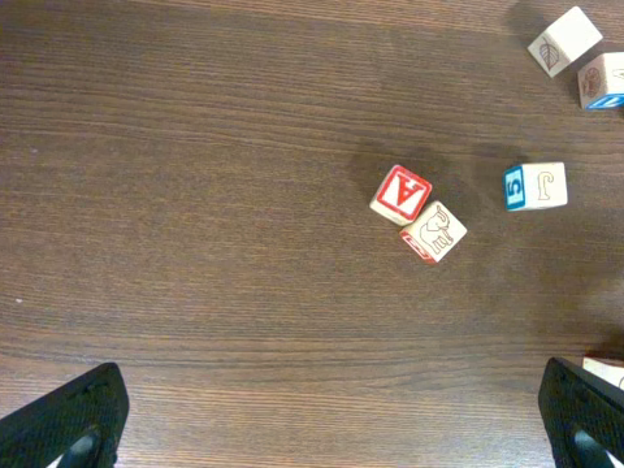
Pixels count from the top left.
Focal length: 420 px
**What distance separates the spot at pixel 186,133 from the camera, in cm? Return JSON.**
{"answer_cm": 31.9}

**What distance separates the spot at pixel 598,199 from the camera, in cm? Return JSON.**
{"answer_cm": 31.4}

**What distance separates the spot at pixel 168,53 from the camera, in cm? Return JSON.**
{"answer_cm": 32.4}

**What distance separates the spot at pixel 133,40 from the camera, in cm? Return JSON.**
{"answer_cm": 32.5}

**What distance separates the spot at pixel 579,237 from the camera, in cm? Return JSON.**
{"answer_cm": 31.1}

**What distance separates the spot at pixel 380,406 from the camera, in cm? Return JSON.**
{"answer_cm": 30.1}

